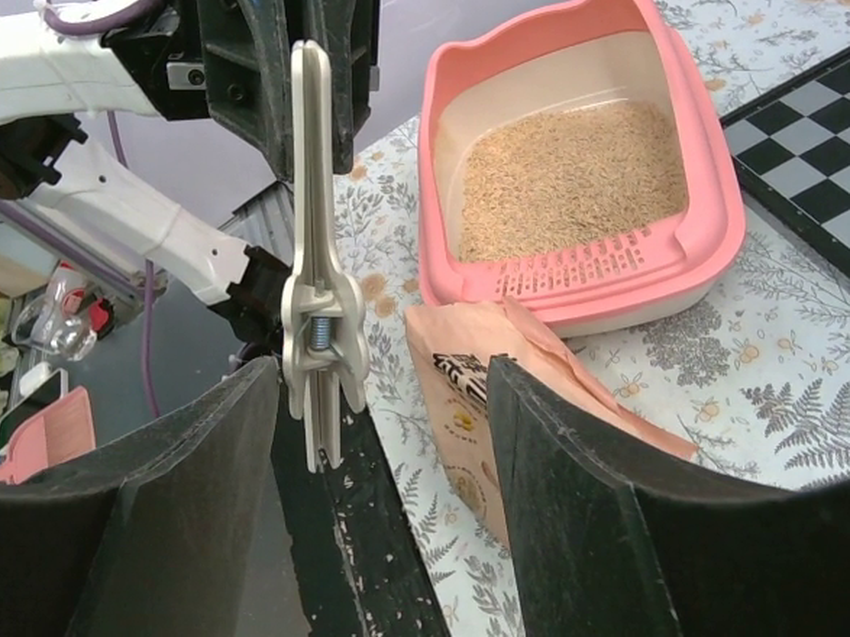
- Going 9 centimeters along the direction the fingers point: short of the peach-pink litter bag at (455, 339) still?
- Yep.
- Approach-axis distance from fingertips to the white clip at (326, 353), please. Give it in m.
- Around 0.013 meters.
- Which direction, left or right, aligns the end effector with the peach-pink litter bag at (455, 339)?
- Right.
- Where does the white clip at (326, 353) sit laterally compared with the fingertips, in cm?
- 1.6 centimeters left.
